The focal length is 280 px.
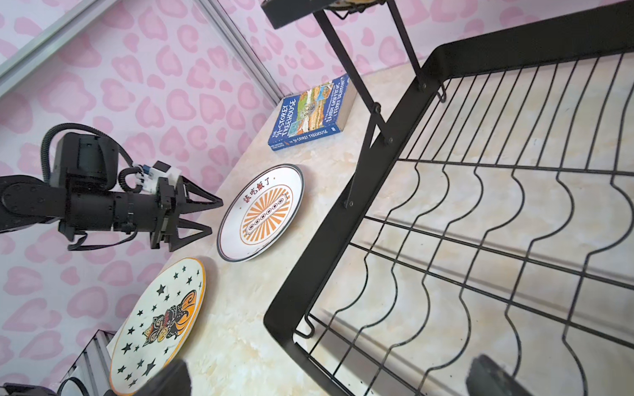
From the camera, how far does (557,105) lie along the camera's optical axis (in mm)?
308

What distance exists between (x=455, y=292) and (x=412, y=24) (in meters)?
0.481

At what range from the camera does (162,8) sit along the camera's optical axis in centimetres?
70.0

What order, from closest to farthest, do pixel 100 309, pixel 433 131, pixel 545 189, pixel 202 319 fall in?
pixel 545 189
pixel 433 131
pixel 202 319
pixel 100 309

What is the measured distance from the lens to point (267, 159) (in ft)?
2.200

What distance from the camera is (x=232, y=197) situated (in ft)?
2.158

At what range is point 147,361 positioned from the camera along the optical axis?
0.459 metres

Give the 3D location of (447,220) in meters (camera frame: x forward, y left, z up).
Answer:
(0.303, -0.142, -0.023)

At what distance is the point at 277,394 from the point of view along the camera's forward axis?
12.00 inches

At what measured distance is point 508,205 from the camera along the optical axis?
27.4cm

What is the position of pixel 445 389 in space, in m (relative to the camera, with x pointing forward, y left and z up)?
(0.221, -0.105, -0.146)

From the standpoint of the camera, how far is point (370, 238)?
35.2 cm

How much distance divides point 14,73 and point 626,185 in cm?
86.0

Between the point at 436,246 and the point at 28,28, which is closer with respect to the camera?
the point at 436,246

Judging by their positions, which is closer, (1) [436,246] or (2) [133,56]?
(1) [436,246]

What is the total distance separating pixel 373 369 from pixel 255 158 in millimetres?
543

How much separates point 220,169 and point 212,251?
313 millimetres

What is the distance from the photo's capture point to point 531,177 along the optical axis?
10.91 inches

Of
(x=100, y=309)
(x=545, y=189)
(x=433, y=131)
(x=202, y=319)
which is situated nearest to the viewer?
(x=545, y=189)

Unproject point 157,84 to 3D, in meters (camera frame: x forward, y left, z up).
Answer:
(0.703, 0.380, 0.250)

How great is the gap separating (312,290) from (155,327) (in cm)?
36.2

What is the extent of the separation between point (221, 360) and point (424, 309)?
28.2 centimetres

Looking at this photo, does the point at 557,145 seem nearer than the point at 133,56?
Yes
